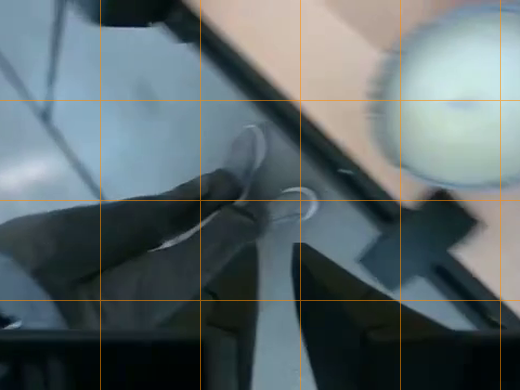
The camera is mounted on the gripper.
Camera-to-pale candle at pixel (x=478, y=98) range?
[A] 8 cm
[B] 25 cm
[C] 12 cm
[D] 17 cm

[C] 12 cm

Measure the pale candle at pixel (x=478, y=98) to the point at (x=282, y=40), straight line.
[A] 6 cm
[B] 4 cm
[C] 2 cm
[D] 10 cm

[D] 10 cm

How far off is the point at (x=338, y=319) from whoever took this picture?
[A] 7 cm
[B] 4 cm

[A] 7 cm

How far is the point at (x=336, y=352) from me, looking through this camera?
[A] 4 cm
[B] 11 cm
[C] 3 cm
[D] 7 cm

[D] 7 cm

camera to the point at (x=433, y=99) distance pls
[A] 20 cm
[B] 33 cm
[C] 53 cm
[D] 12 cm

[D] 12 cm

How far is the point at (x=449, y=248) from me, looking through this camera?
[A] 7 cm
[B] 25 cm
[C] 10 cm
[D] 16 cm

[D] 16 cm

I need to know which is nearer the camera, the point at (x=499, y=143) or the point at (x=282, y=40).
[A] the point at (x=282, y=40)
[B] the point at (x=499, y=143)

[B] the point at (x=499, y=143)

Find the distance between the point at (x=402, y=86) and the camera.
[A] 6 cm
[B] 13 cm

[B] 13 cm

